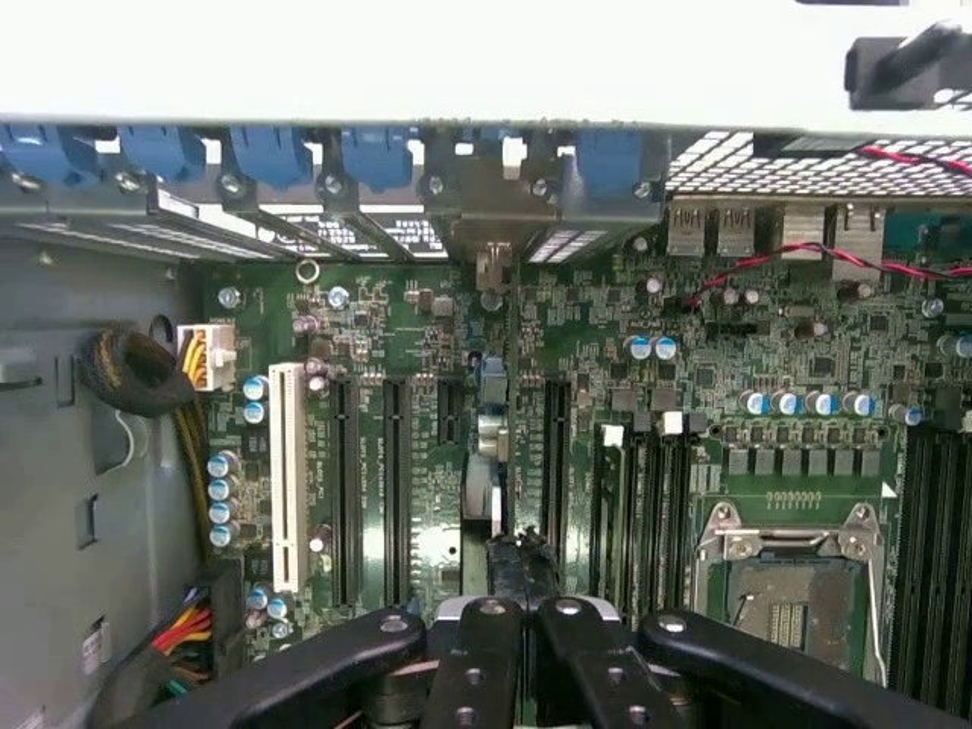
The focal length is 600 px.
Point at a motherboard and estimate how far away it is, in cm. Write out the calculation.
Pixel: (696, 429)
Opposite edges: (210, 423), (929, 451)
Apparent size = sqrt((929 - 210)^2 + (451 - 423)^2) = 720 px
Real size ≈ 28.1 cm
Depth = focal length * real size / apparent size = 600 * 28.1 / 720 = 23.4 cm
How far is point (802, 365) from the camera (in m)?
0.231
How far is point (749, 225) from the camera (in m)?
0.210
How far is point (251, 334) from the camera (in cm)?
22.7
